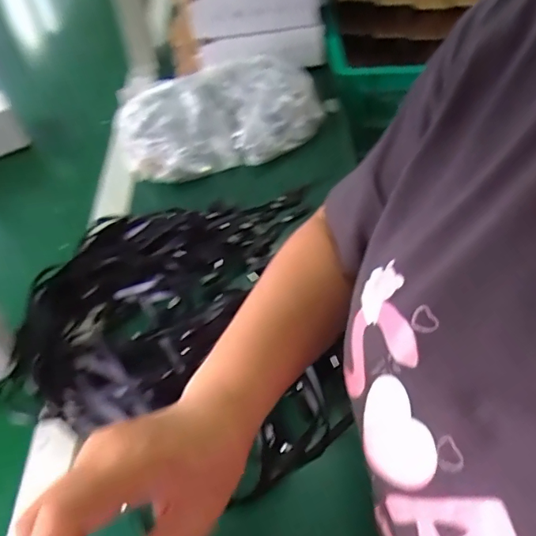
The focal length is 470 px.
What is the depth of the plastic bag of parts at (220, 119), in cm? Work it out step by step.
Opposite edges: (121, 145), (318, 94)
Real size ≈ 27.5 cm
Size in pixels = √((318 − 121)² + (145 − 94)²) = 203 px
Depth = focal length × real size / size in pixels = 470 × 27.5 / 203 = 63.7 cm
